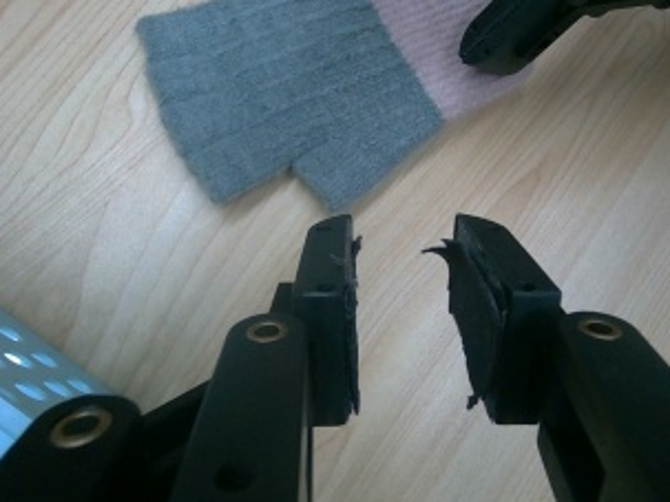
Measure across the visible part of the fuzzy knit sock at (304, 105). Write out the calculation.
Real span ≈ 14.3 cm
Edges: (160, 105), (480, 105)
Span in pixels = 480 - 160 = 320 px
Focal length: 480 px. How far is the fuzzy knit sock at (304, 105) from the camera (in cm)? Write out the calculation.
Depth = focal length · real span / span in pixels = 480 · 14.3 / 320 = 21.4 cm
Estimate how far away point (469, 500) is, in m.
0.196
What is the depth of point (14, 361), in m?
0.143
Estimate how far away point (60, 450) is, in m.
0.055
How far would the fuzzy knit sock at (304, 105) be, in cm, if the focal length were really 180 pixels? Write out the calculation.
Depth = focal length · real span / span in pixels = 180 · 14.3 / 320 = 8.0 cm
